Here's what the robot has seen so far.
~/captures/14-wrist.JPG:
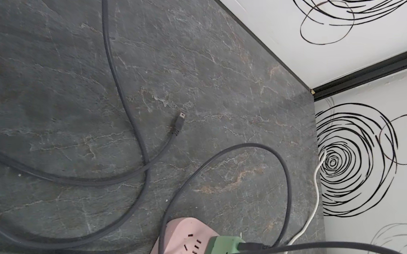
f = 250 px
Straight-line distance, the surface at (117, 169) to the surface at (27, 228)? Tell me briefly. approx 8.7 cm
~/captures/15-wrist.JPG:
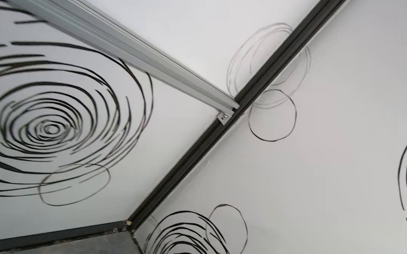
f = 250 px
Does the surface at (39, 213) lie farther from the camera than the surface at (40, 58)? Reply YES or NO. YES
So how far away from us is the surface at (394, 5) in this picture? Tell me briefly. It's about 47.5 cm away.
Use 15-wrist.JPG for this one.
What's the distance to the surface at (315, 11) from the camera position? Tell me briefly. 54.0 cm or so.
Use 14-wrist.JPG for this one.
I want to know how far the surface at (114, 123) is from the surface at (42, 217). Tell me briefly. I get 10.7 cm.
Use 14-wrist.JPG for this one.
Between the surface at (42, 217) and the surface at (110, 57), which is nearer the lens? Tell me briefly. the surface at (42, 217)
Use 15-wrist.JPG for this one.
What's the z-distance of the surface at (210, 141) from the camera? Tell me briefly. The depth is 64.0 cm.
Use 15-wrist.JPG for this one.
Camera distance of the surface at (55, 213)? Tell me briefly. Looks like 55.9 cm.
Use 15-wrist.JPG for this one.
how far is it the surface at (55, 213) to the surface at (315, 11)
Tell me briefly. 67.0 cm
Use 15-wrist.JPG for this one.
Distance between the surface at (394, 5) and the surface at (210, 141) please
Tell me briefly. Approximately 47.7 cm.
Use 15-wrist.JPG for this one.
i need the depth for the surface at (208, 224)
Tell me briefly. Maybe 62.2 cm.
